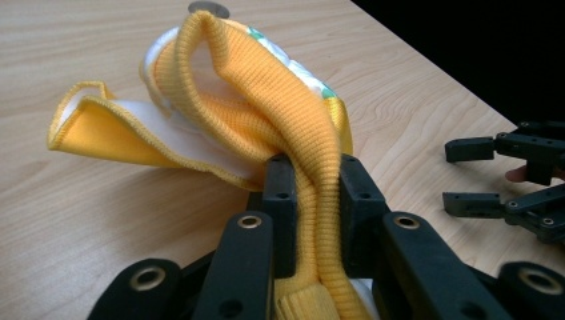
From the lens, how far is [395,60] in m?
0.392

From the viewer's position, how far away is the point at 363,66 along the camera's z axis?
364 mm

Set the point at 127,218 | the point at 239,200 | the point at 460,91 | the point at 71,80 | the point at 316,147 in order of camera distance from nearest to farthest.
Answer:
the point at 316,147 → the point at 127,218 → the point at 239,200 → the point at 71,80 → the point at 460,91

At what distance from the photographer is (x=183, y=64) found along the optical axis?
8.6cm

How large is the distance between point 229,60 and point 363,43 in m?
0.355

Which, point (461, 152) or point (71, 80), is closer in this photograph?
point (71, 80)

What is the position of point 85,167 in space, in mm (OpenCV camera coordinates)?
(-135, 5, 197)

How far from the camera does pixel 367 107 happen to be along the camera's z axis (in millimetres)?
315

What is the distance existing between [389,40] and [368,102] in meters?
0.164

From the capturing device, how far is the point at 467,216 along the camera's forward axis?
0.237 m

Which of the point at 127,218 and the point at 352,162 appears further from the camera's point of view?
the point at 127,218

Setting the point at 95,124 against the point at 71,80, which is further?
the point at 71,80

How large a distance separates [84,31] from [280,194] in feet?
1.006

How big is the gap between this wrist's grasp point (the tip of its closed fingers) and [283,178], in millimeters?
28

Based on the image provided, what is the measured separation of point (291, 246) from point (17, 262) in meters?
0.169

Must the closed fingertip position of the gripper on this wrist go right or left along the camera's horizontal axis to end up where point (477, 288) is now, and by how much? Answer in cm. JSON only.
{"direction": "right", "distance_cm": 2.5}

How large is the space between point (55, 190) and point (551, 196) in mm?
335

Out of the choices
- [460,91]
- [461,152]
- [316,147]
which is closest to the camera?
[316,147]

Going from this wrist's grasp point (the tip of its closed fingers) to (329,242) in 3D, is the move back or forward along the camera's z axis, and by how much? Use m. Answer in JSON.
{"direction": "back", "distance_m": 0.026}

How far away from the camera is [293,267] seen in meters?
0.081

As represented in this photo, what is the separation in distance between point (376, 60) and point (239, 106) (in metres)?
0.328

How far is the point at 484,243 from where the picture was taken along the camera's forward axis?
0.242m

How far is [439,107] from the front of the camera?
349mm

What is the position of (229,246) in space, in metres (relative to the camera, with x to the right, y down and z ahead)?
(-0.012, 0.019, 0.063)

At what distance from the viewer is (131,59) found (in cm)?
27.0

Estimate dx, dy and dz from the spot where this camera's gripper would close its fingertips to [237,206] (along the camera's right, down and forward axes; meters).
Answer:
(-0.042, 0.025, 0.094)

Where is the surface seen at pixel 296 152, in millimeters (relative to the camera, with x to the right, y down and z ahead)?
(5, -3, 96)
